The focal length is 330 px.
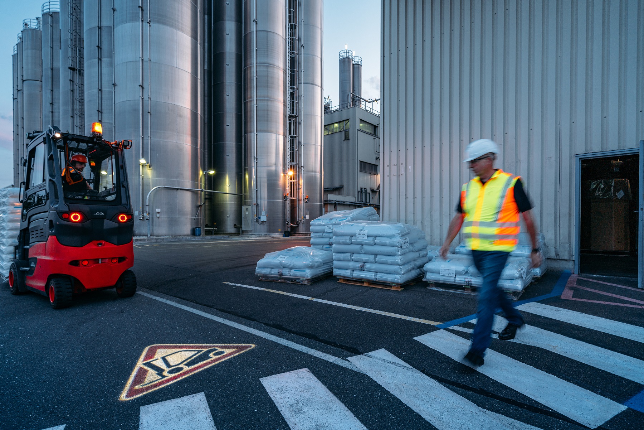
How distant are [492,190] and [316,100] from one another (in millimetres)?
29843

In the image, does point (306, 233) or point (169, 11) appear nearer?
point (169, 11)

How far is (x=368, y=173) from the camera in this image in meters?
38.2

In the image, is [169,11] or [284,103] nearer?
[169,11]

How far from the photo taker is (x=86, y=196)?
5574 millimetres

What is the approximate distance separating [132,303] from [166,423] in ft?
13.1

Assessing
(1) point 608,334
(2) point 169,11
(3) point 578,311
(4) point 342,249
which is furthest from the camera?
(2) point 169,11

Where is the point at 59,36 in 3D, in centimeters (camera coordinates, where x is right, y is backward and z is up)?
(-2775, -3512, 1885)

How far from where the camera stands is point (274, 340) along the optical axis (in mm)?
3803

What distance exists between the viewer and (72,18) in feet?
94.3

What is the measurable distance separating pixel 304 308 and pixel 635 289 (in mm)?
6242

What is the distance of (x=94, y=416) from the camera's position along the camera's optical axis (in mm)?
2373

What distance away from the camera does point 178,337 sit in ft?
12.9

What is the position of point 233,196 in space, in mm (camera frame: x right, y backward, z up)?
(-7655, -28641, 1633)

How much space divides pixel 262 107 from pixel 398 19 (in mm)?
17907

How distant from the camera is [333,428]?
7.19ft

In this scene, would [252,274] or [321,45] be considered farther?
[321,45]

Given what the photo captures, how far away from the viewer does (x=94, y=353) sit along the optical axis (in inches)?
139

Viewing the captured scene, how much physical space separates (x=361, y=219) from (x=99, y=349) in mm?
6263

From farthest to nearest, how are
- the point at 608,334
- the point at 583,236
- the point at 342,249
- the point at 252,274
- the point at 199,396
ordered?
the point at 583,236 > the point at 252,274 > the point at 342,249 > the point at 608,334 > the point at 199,396

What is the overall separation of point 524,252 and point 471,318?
3.26 meters

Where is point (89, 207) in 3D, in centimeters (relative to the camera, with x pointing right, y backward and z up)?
(-380, -543, 12)

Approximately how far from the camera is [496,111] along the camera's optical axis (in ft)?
29.2
